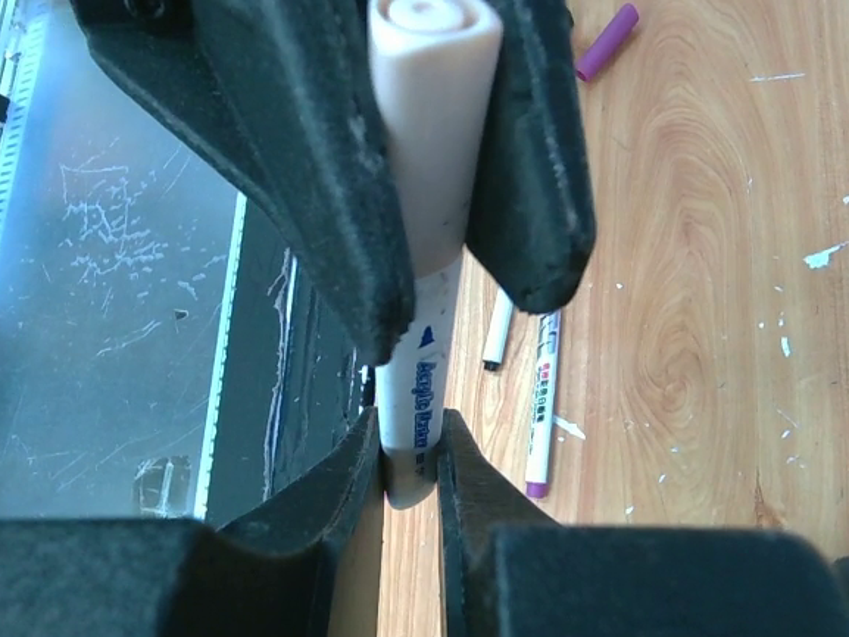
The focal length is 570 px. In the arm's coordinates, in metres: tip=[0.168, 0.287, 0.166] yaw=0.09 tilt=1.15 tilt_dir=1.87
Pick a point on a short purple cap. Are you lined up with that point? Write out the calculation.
Short purple cap: at (617, 30)
Spot straight below the gripper: (553, 454)
Offset right in the image ≈ 0.047 m
Offset up in the image ≈ 0.222 m
Image right, in the arm's axes = (cos(yaw), sin(yaw)) = (cos(0.09), sin(0.09)) = (0.996, 0.090)
Image up, in the arm's axes = (-sin(yaw), cos(yaw)) = (-0.090, 0.996)
Move = offset right * image right + offset up * image up = 0.047 * (0.996, 0.090) + 0.222 * (-0.090, 0.996) = (0.027, 0.225) m
New position = tip + move = (0.168, 0.287) + (0.027, 0.225) = (0.195, 0.512) m
Distance to move = sqrt(0.027^2 + 0.225^2) = 0.227 m
Lined up (within 0.02 m)? 0.227 >= 0.02, so no
